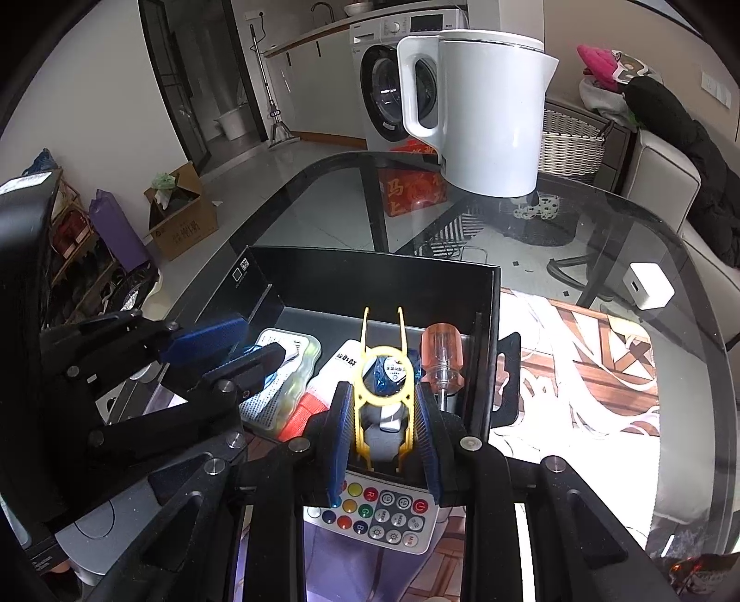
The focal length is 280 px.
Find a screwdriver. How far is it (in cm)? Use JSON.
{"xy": [441, 359], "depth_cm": 17.2}
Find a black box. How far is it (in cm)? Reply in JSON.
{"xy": [370, 273], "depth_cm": 17.5}
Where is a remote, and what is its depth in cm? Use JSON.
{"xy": [376, 514], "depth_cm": 13.7}
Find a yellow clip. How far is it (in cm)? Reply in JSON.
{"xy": [381, 371], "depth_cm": 17.7}
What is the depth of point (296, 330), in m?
0.223
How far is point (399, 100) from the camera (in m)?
0.990
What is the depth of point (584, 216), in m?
0.290
